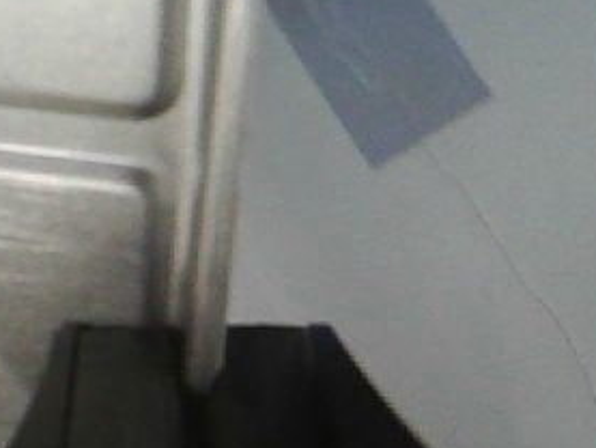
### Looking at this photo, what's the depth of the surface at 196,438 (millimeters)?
94mm

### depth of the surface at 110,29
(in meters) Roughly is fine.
0.11m

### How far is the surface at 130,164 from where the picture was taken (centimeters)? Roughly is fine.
11cm

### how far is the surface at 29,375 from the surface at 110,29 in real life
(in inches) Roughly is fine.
2in

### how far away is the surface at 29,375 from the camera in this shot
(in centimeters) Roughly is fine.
13cm

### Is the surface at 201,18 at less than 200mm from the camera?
yes

